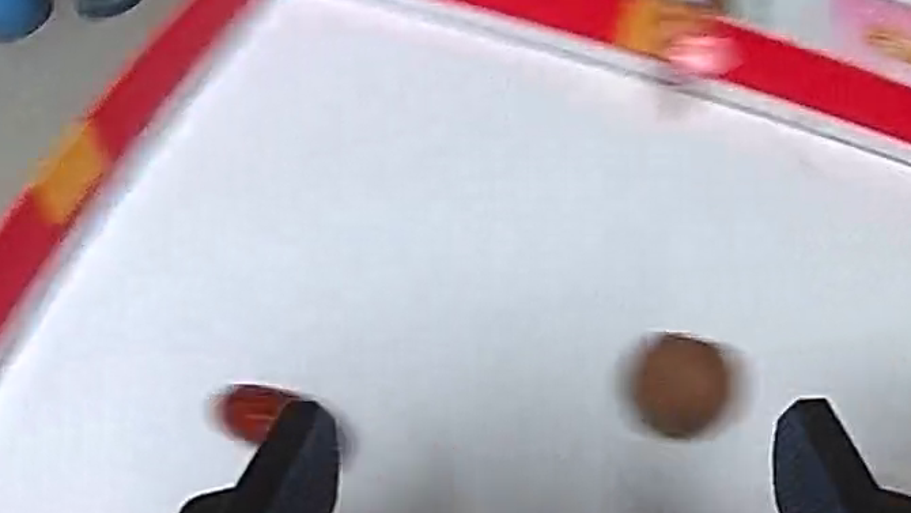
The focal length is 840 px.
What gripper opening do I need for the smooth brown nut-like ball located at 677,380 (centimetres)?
About 2.3 cm

